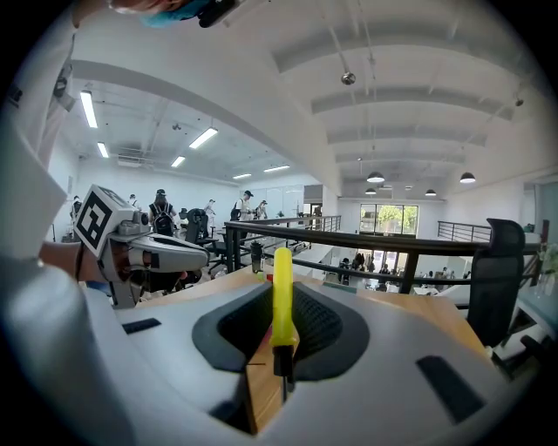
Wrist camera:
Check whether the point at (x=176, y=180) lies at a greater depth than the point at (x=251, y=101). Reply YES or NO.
YES
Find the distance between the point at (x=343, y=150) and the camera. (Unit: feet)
About 14.8 feet
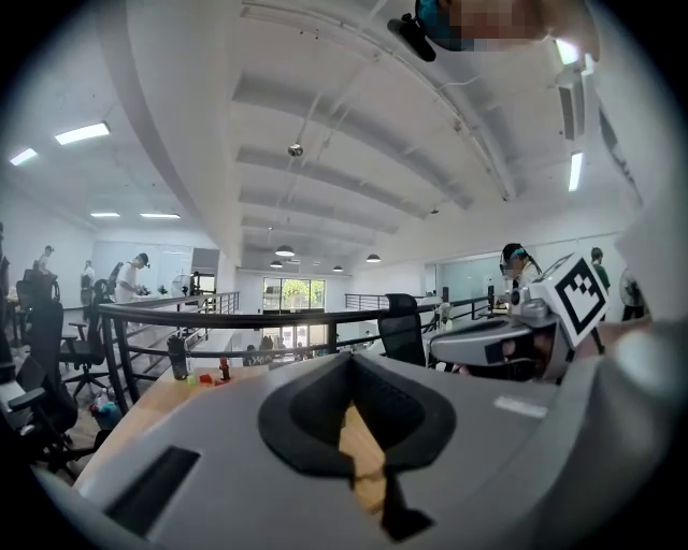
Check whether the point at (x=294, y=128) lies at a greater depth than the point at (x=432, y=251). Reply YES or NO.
NO
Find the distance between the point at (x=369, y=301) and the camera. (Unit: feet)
About 20.7 feet
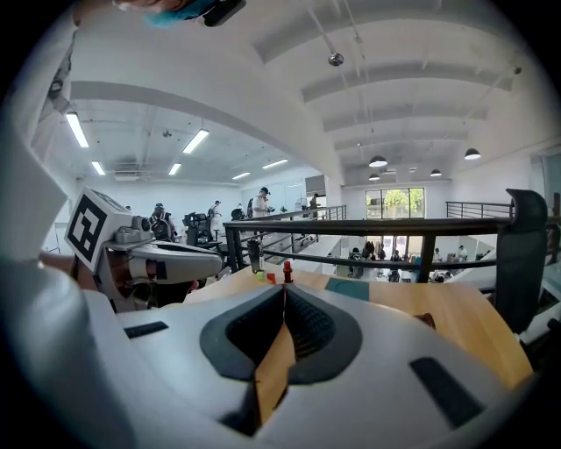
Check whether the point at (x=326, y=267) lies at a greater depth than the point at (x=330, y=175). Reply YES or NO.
NO
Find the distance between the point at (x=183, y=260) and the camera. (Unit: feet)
About 0.4 feet
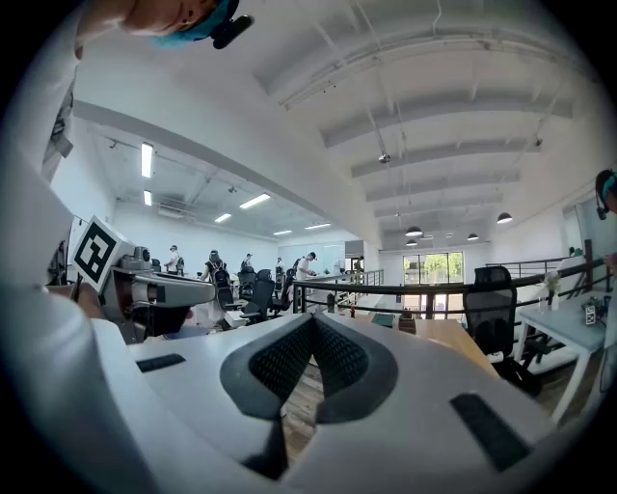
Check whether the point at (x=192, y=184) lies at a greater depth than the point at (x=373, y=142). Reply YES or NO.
YES
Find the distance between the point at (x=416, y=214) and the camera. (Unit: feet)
About 18.4 feet
